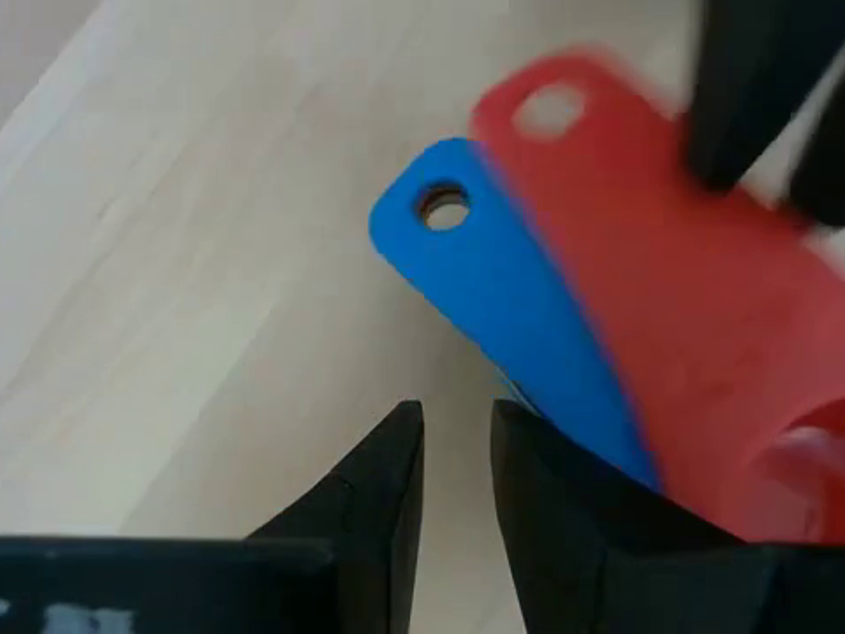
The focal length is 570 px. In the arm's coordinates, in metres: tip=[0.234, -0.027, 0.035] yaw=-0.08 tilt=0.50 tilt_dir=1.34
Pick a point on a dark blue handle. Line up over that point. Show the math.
Dark blue handle: at (476, 265)
Spot straight below the gripper: (425, 418)
Offset right in the image ≈ 0.002 m
Offset up in the image ≈ 0.027 m
Image right, in the arm's axes = (cos(yaw), sin(yaw)) = (cos(-0.08), sin(-0.08)) = (0.997, -0.080)
Image up, in the arm's axes = (-sin(yaw), cos(yaw)) = (0.080, 0.997)
Move = offset right · image right + offset up · image up = 0.002 · (0.997, -0.080) + 0.027 · (0.080, 0.997) = (0.004, 0.027) m
Target = tip + move = (0.234, -0.027) + (0.004, 0.027) = (0.238, 0.000) m
Distance to move = √(0.004² + 0.027²) = 0.027 m
Lined up already (within 0.02 m)? 0.027 ≥ 0.02, so no
